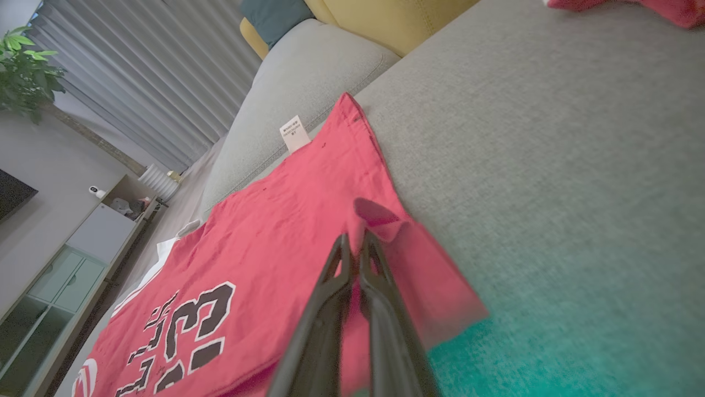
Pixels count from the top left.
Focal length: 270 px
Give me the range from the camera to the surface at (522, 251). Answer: 10.1 centimeters
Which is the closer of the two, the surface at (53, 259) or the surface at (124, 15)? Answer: The surface at (53, 259)
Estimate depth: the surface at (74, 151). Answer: 260.7 centimeters
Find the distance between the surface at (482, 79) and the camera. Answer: 17.2 centimeters
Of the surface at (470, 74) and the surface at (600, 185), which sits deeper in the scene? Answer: The surface at (470, 74)
